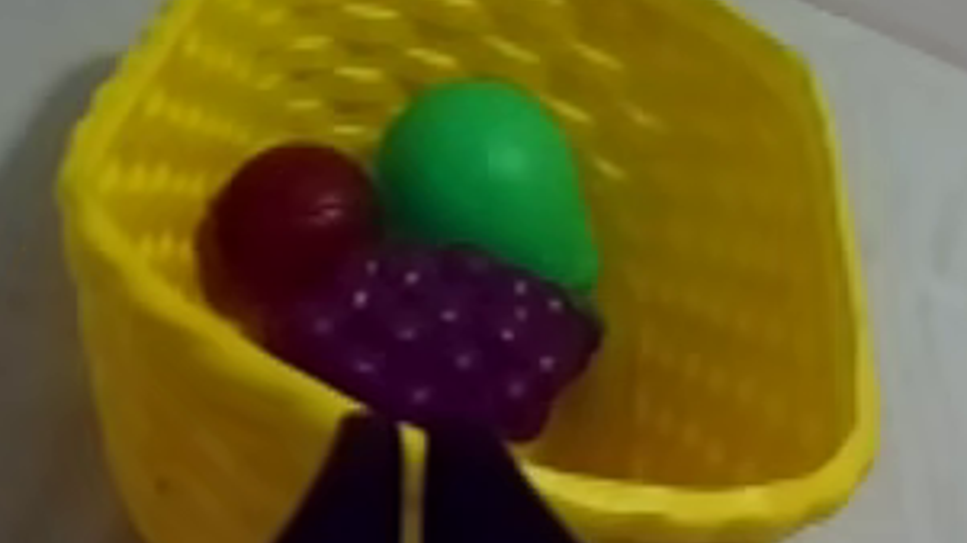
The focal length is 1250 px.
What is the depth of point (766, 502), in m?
0.214
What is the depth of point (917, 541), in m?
0.351
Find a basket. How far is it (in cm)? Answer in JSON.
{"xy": [724, 207], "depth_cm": 36.7}
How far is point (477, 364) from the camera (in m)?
0.307
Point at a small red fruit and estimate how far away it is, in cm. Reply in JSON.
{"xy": [284, 220], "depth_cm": 34.8}
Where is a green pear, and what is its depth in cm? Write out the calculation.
Location: (486, 175)
Edges: (388, 133), (589, 210)
Size in pixels = √((589 - 388)² + (210 - 133)²) = 215 px
True size ≈ 6.7 cm
Depth = focal length · true size / size in pixels = 1250 · 6.7 / 215 = 39.0 cm
